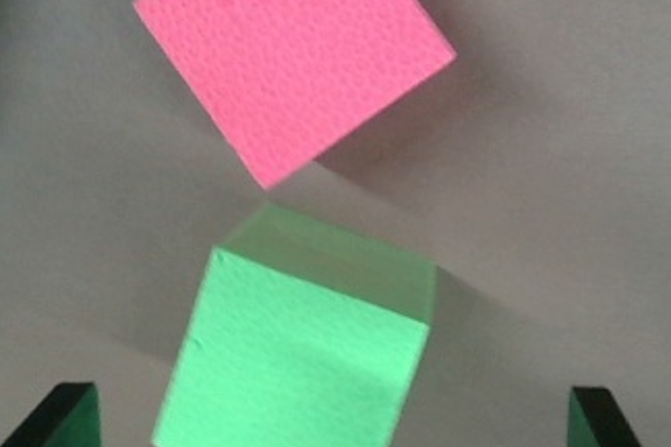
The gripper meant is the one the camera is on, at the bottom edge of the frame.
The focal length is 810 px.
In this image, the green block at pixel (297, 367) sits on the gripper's left.
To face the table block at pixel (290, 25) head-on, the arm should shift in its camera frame up.
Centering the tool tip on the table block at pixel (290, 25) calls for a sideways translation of 0.5 in left.
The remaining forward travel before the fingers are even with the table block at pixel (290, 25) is 1.8 in.
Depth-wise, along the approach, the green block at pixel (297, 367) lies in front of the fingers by 1.8 in.
